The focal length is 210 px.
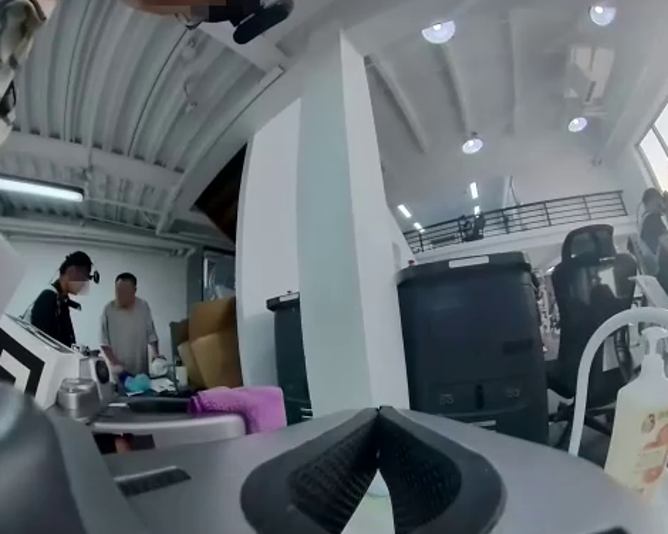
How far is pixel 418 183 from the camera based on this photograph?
5.67m

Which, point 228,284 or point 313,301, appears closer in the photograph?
point 313,301

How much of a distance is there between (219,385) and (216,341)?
10.97 inches

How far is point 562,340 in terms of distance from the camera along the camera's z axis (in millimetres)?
590

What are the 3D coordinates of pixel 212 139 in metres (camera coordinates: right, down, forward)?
(-1.030, -1.066, 1.640)

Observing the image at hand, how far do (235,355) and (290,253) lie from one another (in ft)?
2.63

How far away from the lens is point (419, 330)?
660 millimetres

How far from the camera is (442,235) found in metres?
5.32

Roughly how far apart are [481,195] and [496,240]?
5.357ft

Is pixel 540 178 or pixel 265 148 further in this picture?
pixel 540 178

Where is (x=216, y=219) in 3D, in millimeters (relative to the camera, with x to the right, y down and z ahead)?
(-1527, -639, 2737)

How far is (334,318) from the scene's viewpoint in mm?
534

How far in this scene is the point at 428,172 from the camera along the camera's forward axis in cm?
540.7

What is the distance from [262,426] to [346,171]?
1.983 ft

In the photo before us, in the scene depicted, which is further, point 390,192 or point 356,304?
point 390,192

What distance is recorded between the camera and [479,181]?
15.869 ft

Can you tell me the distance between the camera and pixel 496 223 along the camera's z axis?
4.46 m
